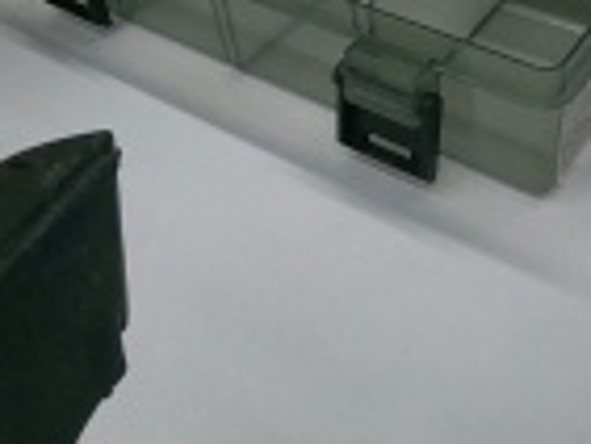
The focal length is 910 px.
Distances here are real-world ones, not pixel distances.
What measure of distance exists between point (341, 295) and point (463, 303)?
0.088 feet

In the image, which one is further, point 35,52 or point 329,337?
point 35,52

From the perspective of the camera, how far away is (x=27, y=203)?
8.1 centimetres

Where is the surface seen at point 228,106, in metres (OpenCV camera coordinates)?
(-0.018, -0.032, 0.249)

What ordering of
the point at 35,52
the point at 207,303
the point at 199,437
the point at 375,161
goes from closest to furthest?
1. the point at 199,437
2. the point at 207,303
3. the point at 375,161
4. the point at 35,52

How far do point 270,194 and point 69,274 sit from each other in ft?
0.470

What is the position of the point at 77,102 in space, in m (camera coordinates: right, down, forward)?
(-0.060, -0.034, 0.258)

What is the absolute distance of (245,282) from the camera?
0.688 ft

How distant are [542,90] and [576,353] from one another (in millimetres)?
54

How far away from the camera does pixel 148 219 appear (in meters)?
0.226

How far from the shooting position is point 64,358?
0.275ft

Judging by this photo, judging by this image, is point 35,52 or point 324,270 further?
point 35,52

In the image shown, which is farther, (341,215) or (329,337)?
(341,215)

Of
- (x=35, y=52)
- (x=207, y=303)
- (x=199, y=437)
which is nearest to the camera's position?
(x=199, y=437)

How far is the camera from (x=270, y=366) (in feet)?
0.638

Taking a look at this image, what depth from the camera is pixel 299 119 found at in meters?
0.241

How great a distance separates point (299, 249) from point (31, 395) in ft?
0.450

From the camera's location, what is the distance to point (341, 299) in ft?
0.663

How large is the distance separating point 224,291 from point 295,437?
0.040 metres

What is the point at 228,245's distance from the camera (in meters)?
0.218

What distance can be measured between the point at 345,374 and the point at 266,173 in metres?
0.061

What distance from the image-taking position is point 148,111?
0.252m

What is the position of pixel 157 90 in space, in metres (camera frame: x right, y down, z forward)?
(-0.038, -0.037, 0.257)
